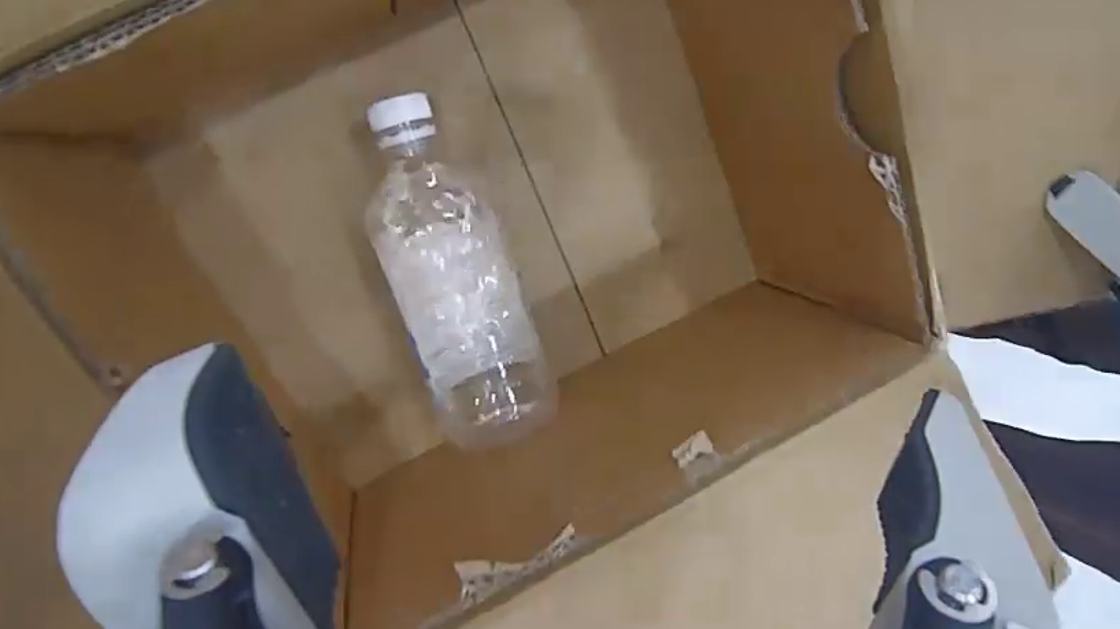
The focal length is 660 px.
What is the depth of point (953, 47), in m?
0.24
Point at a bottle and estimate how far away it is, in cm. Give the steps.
Position in the image: (432, 230)
Endpoints: (383, 101), (513, 437)
Apparent span = √((513 − 383)² + (437 − 101)²) = 360 px
Real span ≈ 18.0 cm
Distance = focal length × real span ÷ apparent span = 660 × 18.0 ÷ 360 = 33.0 cm
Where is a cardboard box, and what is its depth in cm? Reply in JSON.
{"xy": [767, 44], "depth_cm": 30.0}
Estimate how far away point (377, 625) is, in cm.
27.1
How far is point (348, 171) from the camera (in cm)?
34.5
